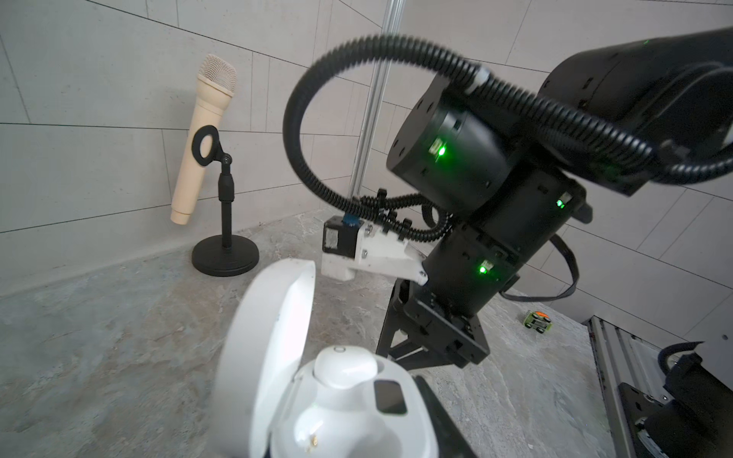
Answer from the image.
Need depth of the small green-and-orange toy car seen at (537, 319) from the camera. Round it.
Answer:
52 cm
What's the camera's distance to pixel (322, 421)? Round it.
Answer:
7 cm
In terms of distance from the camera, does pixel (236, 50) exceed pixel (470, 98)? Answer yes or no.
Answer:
Yes
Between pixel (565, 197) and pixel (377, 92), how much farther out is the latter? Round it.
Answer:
60 cm
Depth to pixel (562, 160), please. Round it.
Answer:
15 cm
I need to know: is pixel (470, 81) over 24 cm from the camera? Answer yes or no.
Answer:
No
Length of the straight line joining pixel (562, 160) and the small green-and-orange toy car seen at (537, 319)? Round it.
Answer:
49 cm
